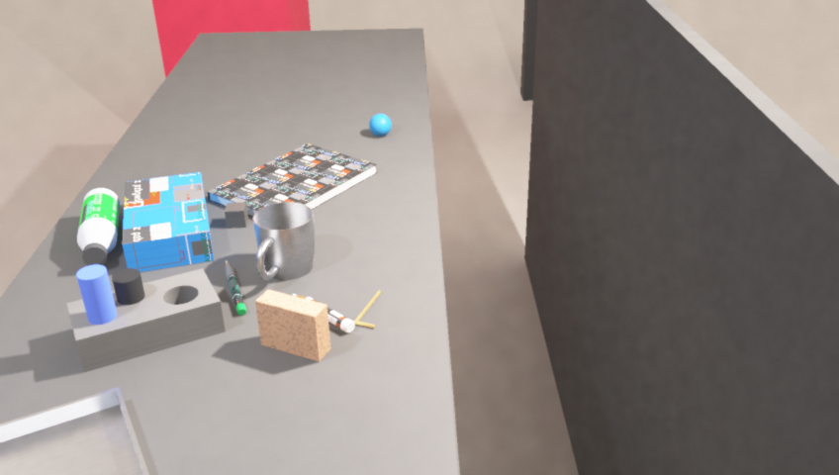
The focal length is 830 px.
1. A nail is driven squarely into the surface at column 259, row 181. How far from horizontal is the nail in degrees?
90 degrees
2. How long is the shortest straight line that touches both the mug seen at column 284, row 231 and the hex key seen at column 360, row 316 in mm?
104 mm
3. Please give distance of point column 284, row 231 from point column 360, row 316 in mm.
145 mm
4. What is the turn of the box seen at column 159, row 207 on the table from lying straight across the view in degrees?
74 degrees
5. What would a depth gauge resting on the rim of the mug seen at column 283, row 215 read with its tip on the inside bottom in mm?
75 mm
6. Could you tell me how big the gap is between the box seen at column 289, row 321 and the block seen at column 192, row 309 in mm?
54 mm
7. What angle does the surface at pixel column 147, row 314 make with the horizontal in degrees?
1 degree
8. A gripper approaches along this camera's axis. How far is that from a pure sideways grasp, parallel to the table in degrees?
30 degrees
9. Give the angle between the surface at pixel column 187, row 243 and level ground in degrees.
90 degrees
